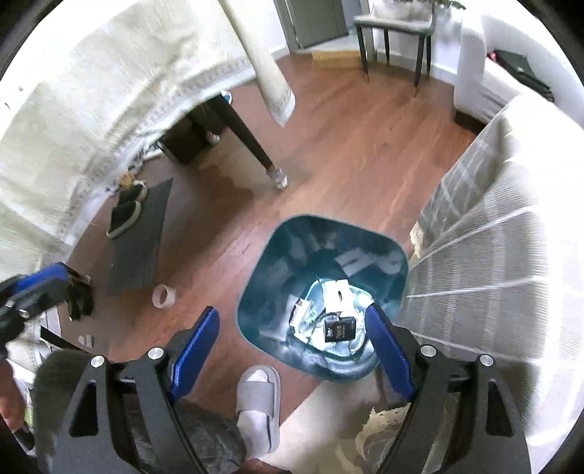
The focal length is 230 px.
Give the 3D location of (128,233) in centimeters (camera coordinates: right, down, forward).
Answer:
(-83.1, -6.3, 91.9)

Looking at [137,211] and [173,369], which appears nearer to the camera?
[173,369]

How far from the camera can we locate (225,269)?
0.69 m

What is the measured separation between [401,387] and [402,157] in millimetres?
852

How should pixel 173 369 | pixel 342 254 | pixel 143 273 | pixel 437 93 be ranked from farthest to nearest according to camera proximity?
pixel 437 93, pixel 143 273, pixel 342 254, pixel 173 369

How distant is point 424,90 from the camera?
2.948 ft

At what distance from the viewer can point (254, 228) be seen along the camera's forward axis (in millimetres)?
733

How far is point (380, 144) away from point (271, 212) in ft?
1.67

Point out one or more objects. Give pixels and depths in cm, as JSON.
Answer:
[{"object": "black packet", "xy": [340, 328], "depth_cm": 47.5}, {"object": "dark mat", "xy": [142, 240], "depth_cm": 86.3}]

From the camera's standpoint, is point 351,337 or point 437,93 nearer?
point 351,337

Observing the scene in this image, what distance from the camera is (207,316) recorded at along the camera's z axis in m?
0.10

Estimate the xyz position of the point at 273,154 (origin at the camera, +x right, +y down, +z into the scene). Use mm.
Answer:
(-75, -378, 872)

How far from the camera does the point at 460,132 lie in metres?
0.72

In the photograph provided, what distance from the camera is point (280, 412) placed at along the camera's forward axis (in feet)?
1.54

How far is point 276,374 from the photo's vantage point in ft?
1.69

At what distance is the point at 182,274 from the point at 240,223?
0.28m

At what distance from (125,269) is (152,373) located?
3.426 feet

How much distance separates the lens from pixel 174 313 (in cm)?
66.9
